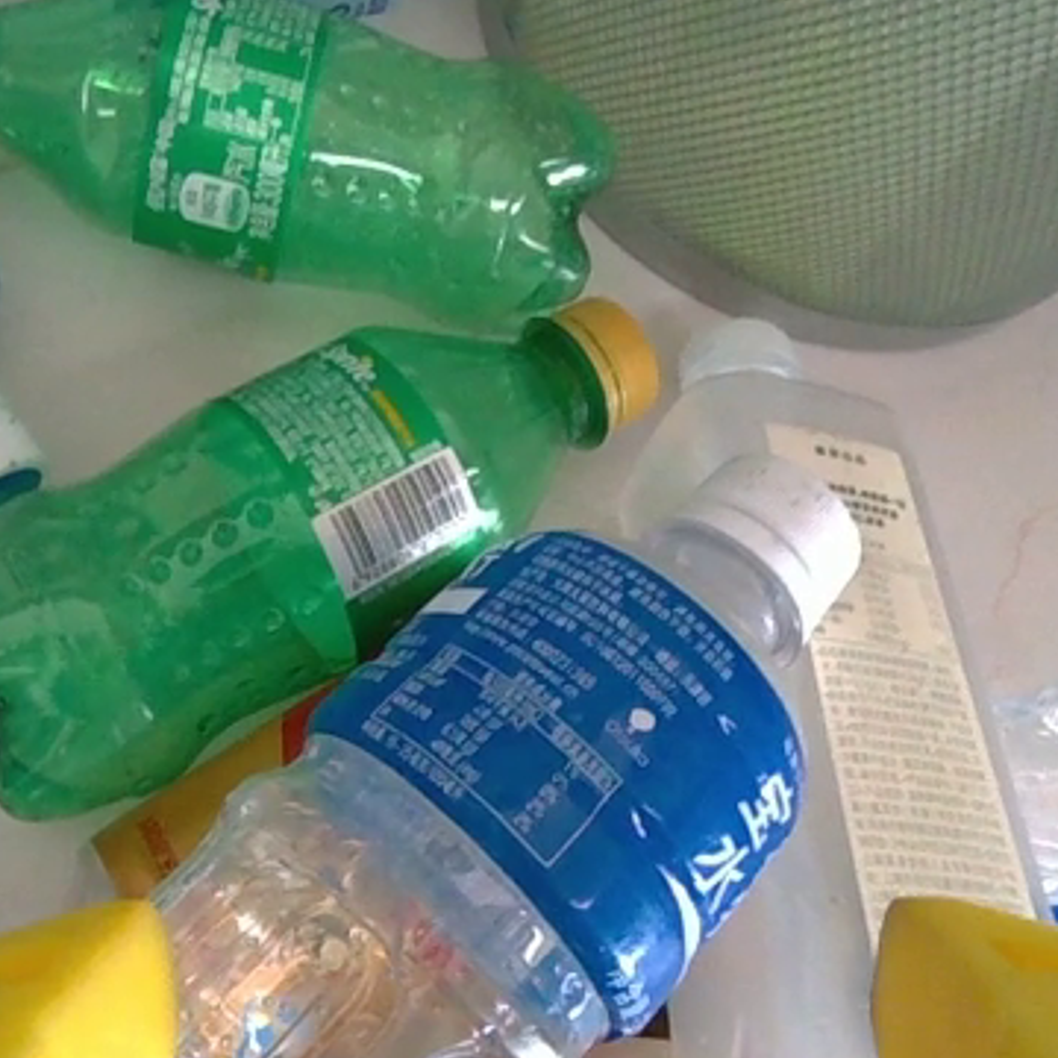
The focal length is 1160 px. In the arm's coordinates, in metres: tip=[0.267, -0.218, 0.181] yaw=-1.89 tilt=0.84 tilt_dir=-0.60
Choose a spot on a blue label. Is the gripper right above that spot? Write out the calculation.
Blue label: at (562, 800)
Where the gripper would land: (391, 959)
Offset right in the picture ~ 0.019 m
Offset up in the picture ~ 0.019 m
Picture right, in the arm's axes = (cos(yaw), sin(yaw)) = (cos(-1.89), sin(-1.89)) = (-0.314, -0.949)
Picture up, in the arm's axes = (-sin(yaw), cos(yaw)) = (0.949, -0.314)
Move = offset right * picture right + offset up * picture up = 0.019 * (-0.314, -0.949) + 0.019 * (0.949, -0.314) = (0.012, -0.024) m
Target = tip + move = (0.267, -0.218) + (0.012, -0.024) = (0.279, -0.242) m
Distance to move = sqrt(0.012**2 + (-0.024)**2) = 0.027 m
Lined up (within 0.02 m)? 0.027 >= 0.02, so no
